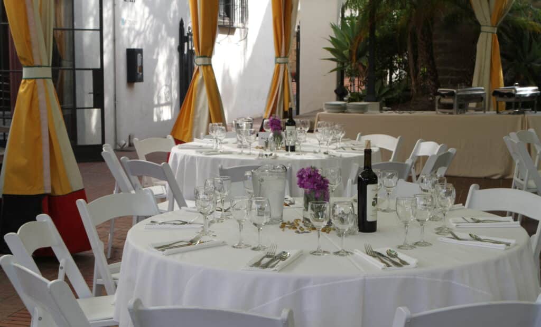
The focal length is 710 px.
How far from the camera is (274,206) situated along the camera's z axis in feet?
9.87

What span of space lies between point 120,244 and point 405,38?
343 inches

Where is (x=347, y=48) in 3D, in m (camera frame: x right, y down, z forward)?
(1.50, -2.24, 13.80)

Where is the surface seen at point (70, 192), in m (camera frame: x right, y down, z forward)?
(-1.40, 0.21, 4.98)

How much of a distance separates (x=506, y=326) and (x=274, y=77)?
23.9 feet

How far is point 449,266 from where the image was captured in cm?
238

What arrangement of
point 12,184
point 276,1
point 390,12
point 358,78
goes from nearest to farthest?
point 12,184
point 276,1
point 390,12
point 358,78

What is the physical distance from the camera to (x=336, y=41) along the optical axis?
546 inches

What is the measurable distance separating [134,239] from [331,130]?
2.86m

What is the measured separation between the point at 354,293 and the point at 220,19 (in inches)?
532

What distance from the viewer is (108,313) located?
286 cm

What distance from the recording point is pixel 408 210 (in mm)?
2561

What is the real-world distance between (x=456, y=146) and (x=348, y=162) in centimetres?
370

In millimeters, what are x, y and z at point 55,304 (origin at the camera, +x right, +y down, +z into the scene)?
(-634, 417, 2102)

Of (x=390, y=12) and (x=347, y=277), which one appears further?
(x=390, y=12)

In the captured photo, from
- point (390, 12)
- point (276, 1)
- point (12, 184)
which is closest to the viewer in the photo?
point (12, 184)

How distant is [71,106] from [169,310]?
8.53 m

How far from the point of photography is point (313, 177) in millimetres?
2846

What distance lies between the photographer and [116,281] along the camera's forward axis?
334cm

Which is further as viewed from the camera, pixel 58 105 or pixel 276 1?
pixel 276 1

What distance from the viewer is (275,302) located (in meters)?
2.29

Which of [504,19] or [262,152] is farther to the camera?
[504,19]

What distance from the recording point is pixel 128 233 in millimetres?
2836
